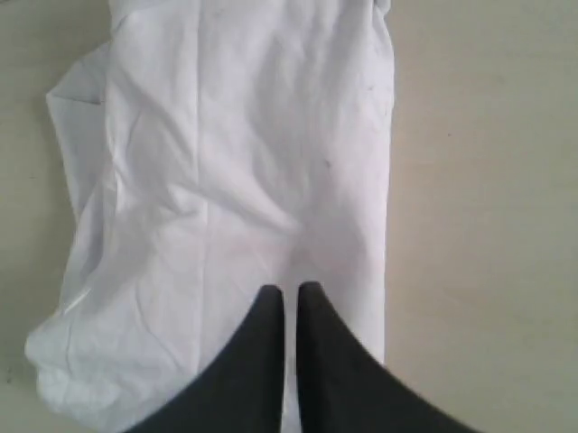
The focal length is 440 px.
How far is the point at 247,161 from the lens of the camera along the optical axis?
9.89 inches

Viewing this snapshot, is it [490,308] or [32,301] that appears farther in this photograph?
[32,301]

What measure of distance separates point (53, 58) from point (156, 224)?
0.19m

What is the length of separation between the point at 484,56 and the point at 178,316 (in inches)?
9.02

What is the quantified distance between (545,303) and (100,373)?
267 millimetres

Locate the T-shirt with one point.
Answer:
(227,162)

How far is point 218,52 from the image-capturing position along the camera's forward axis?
249 millimetres

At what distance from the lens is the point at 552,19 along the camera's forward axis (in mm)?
235

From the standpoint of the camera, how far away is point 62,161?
35.3 cm

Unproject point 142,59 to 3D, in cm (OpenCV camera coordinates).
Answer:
(-8.4, -8.0, 26.0)

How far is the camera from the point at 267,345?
84 mm

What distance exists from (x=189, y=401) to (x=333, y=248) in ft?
0.56

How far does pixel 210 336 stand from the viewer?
10.66 inches

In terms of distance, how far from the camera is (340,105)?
224 mm

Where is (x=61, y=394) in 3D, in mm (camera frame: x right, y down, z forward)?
(-150, 131, 298)

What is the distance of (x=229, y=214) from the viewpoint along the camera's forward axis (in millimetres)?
259

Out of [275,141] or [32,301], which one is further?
[32,301]
